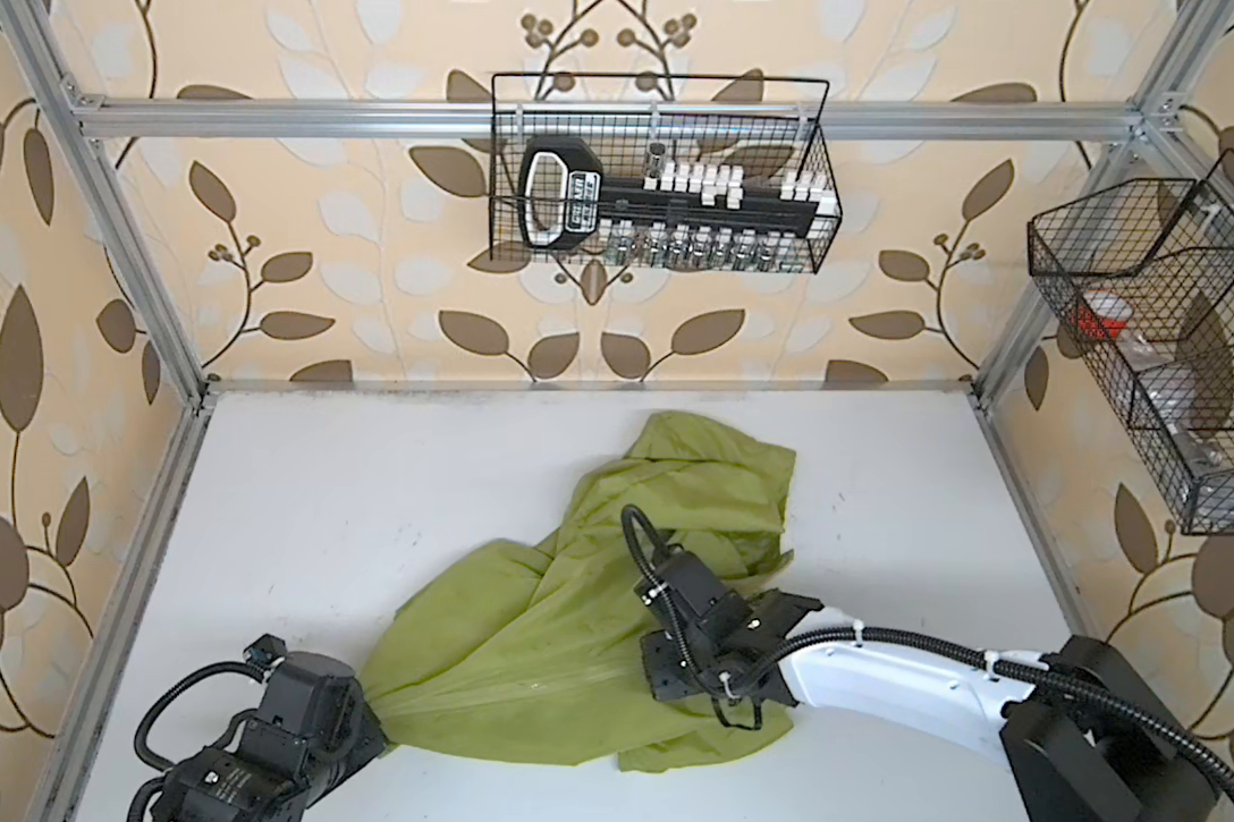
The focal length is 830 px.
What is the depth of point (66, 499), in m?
0.969
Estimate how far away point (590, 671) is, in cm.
90.3
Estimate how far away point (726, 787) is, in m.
0.852
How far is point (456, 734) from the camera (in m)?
0.870
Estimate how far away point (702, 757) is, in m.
0.854
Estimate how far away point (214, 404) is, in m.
1.223
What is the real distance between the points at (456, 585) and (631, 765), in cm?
28.3
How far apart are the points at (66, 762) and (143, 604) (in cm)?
19.0
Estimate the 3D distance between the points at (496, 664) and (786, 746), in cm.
31.0
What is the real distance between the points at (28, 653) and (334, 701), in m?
0.455
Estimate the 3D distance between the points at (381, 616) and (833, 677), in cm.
55.9
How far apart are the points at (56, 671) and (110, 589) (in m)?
0.144
